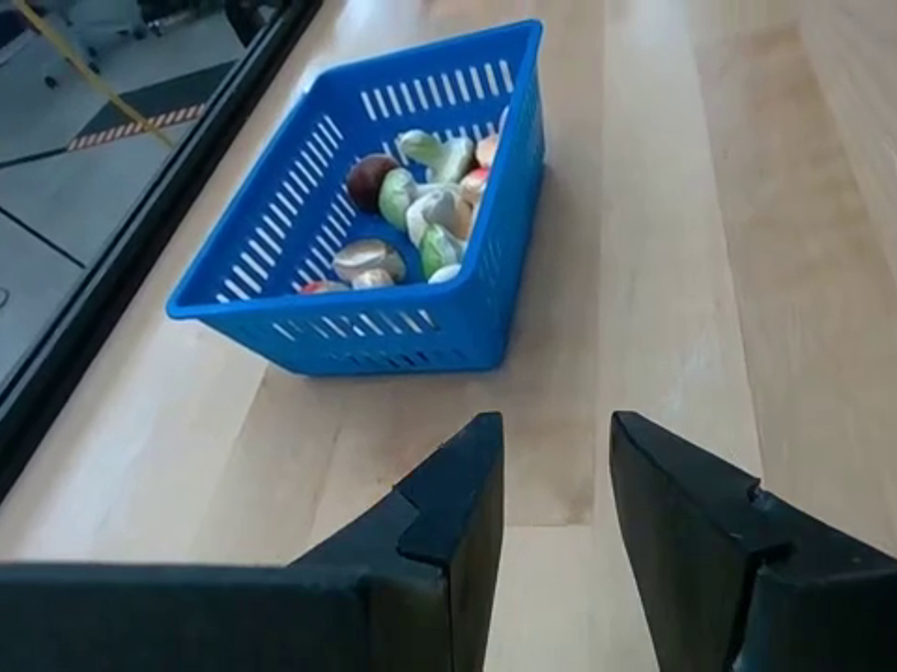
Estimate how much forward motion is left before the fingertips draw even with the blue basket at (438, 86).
Looks like 0.201 metres.
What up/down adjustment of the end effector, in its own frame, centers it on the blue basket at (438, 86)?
Shift 0.071 metres up.
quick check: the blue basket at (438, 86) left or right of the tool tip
Left.
